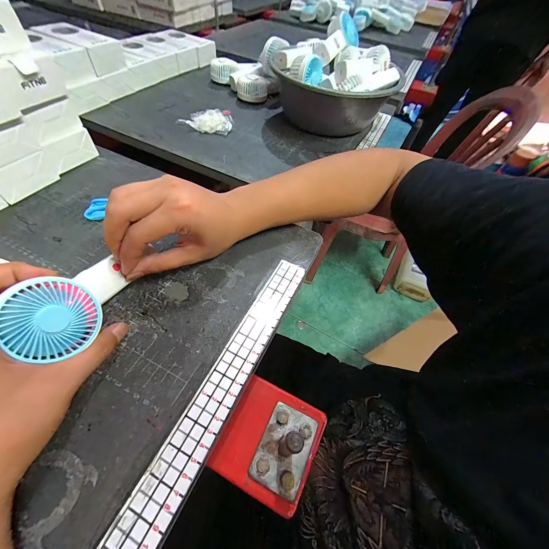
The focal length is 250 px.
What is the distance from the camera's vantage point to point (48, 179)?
343mm

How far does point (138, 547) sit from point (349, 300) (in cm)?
117.2

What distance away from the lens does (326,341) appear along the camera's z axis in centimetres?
111.1

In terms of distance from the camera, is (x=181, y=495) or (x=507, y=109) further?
(x=507, y=109)

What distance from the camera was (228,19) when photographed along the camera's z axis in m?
1.005

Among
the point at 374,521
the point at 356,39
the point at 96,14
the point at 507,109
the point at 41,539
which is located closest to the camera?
the point at 41,539

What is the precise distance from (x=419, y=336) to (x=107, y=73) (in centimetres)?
98.8

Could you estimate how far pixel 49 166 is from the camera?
33.8cm

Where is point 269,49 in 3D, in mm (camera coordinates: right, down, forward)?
(-10, -457, 508)

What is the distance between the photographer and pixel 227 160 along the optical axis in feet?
1.333

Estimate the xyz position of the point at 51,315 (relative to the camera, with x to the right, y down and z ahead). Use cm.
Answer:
(-16.6, 3.1, 18.6)

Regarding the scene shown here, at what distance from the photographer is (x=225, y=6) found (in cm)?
95.7

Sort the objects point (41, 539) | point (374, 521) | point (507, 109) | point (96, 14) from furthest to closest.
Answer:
point (96, 14)
point (507, 109)
point (374, 521)
point (41, 539)

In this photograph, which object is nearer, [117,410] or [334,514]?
[117,410]

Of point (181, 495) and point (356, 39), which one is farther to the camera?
point (356, 39)

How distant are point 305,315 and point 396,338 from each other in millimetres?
419

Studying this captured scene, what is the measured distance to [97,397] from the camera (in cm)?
20.3

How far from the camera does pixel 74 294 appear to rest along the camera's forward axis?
200 millimetres

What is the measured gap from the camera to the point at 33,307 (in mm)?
179

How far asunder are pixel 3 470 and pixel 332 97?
20.99 inches

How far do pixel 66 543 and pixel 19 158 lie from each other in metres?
0.393

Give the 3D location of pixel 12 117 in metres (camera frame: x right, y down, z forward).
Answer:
(-0.293, -0.176, 0.279)

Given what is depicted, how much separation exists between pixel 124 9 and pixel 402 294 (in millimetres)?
1580
